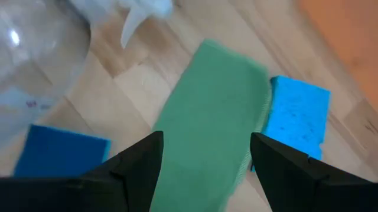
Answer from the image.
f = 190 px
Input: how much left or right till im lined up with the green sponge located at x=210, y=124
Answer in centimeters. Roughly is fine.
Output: Right by 1 centimeter.
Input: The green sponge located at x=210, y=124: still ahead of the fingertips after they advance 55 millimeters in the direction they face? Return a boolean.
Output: True
